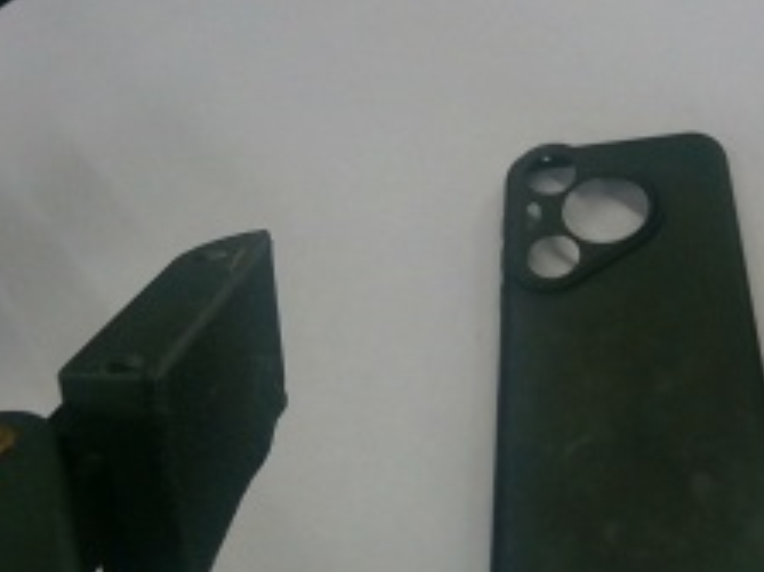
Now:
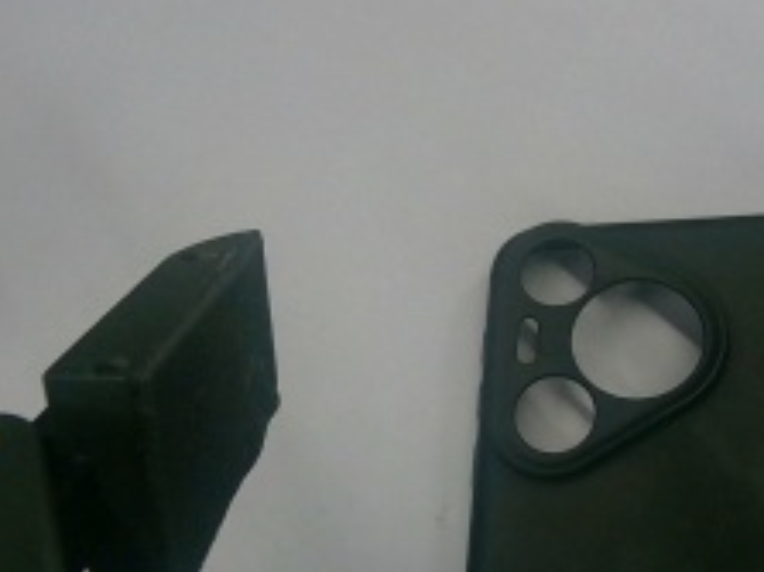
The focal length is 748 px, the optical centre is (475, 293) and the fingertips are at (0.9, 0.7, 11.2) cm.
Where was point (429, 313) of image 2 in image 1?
[462, 212]
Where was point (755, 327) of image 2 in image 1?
[685, 205]
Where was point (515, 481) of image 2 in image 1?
[528, 296]
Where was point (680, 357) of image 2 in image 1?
[632, 219]
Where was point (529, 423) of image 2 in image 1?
[536, 261]
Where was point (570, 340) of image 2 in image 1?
[561, 213]
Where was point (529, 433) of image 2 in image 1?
[536, 267]
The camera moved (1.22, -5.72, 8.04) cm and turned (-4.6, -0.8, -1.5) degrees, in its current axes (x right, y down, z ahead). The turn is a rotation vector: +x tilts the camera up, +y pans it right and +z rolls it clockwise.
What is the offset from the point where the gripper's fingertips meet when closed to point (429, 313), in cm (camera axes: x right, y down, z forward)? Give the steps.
Match in image 1: (462, 212)
Lens distortion: small
With the camera's turn undone = (462, 212) rotated by (4.6, 0.8, 1.5) degrees = (475, 150)
Disparity in y = 150 - 313 = -163 px
Pixels from centre = 150 - 293 = -143 px
Depth = (focal length * move down - pixels from centre * move ahead) / disparity = (748 * (-5.72) - (-143) * 8.04) / (-163) = (-4278.56 - (-1149.72)) / (-163) = -3128.84 / (-163) = 19.2 cm
Right of the camera = (x - centre x) * depth / focal length = (429 - 475) * 19.2 / 748 = -1.2 cm
Down from the camera = (y - centre y) * depth / focal length = (313 - 293) * 19.2 / 748 = 0.5 cm
Offset = (right, down, depth) - fingertips = (-1.2, 0.5, 19.2) - (0.9, 0.7, 11.2) = (-2.1, -0.2, 8.0) cm
Between the fingers? no
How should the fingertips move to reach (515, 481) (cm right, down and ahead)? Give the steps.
Match in image 1: (528, 296)
Lens distortion: small
With the camera's turn undone = (528, 296) rotated by (4.6, 0.8, 1.5) degrees = (539, 237)
Disparity in y = 237 - 481 = -244 px
Pixels from centre = 237 - 293 = -56 px
Depth = (focal length * move down - pixels from centre * move ahead) / disparity = (748 * (-5.72) - (-56) * 8.04) / (-244) = (-4278.56 - (-450.24)) / (-244) = -3828.32 / (-244) = 15.7 cm
Right of the camera = (x - centre x) * depth / focal length = (515 - 475) * 15.7 / 748 = 0.8 cm
Down from the camera = (y - centre y) * depth / focal length = (481 - 293) * 15.7 / 748 = 3.9 cm
Offset = (right, down, depth) - fingertips = (0.8, 3.9, 15.7) - (0.9, 0.7, 11.2) = (-0.1, 3.2, 4.5) cm
Between the fingers? no
